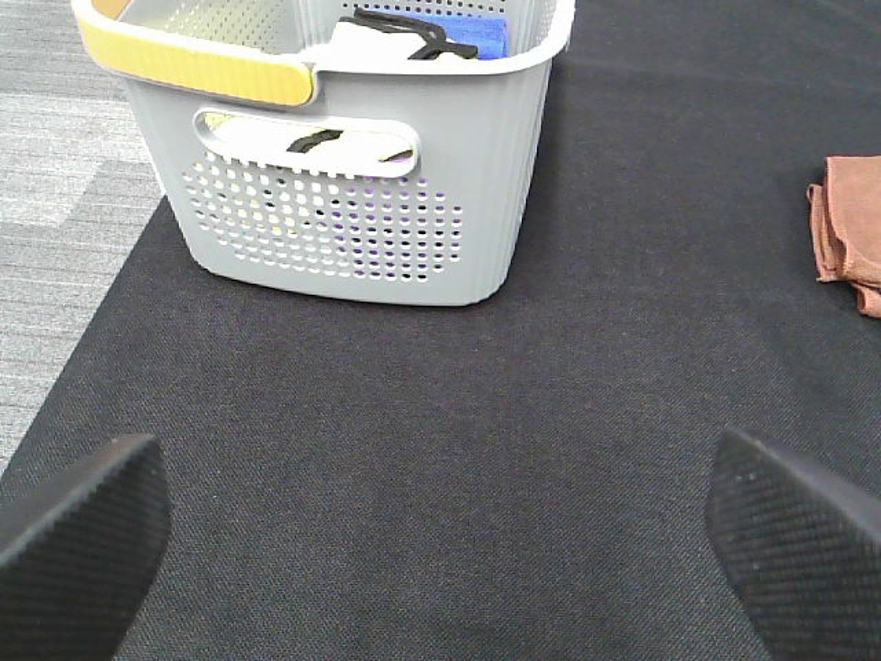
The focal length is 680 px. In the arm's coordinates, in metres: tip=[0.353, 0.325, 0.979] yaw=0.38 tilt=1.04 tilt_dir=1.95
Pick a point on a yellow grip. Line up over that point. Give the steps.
Yellow grip: at (193, 62)
Spot straight below the gripper: below the picture
Error right in the picture: about -0.114 m
Error up in the picture: about 0.239 m
Picture right, in the arm's axes = (cos(yaw), sin(yaw)) = (cos(0.38), sin(0.38)) = (0.929, 0.371)
Picture up, in the arm's axes = (-sin(yaw), cos(yaw)) = (-0.371, 0.929)
Move = error right * picture right + error up * picture up = -0.114 * (0.929, 0.371) + 0.239 * (-0.371, 0.929) = (-0.195, 0.180) m
New position = tip + move = (0.353, 0.325) + (-0.195, 0.180) = (0.158, 0.505) m
Length of the move = sqrt((-0.195)^2 + 0.180^2) = 0.265 m
Lined up to begin with (within 0.02 m)? 0.265 >= 0.02, so no
